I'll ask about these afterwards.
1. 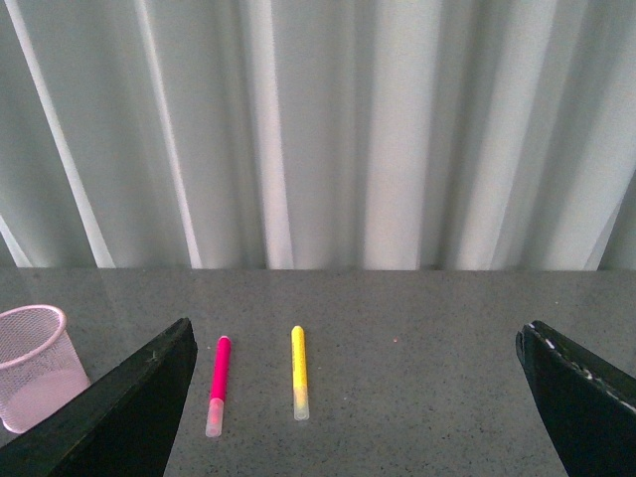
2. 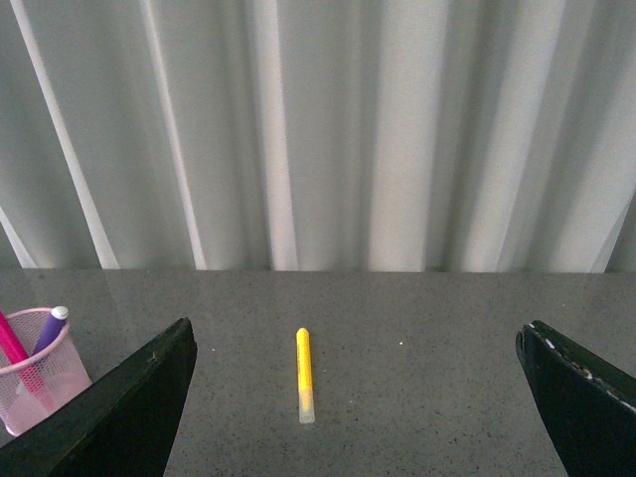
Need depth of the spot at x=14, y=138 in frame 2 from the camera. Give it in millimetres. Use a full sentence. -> The camera sees the spot at x=14, y=138 in frame 2 at a depth of 575 millimetres.
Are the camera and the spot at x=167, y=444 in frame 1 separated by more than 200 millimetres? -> no
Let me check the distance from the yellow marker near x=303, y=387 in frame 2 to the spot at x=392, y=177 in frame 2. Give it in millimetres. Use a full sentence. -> The straight-line distance between the yellow marker near x=303, y=387 in frame 2 and the spot at x=392, y=177 in frame 2 is 310 millimetres.
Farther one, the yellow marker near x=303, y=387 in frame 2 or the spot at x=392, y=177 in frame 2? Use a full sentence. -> Between the yellow marker near x=303, y=387 in frame 2 and the spot at x=392, y=177 in frame 2, the greater distance from the camera belongs to the spot at x=392, y=177 in frame 2.
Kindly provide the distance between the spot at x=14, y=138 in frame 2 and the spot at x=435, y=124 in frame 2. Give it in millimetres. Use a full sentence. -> The distance of the spot at x=14, y=138 in frame 2 from the spot at x=435, y=124 in frame 2 is about 603 millimetres.
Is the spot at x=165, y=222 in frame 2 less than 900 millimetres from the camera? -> yes
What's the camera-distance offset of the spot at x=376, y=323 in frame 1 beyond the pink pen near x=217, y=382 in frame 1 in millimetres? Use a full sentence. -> The depth of the spot at x=376, y=323 in frame 1 exceeds that of the pink pen near x=217, y=382 in frame 1 by 99 millimetres.
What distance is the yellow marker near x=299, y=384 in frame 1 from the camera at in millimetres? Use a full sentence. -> The photo places the yellow marker near x=299, y=384 in frame 1 at a depth of 436 millimetres.
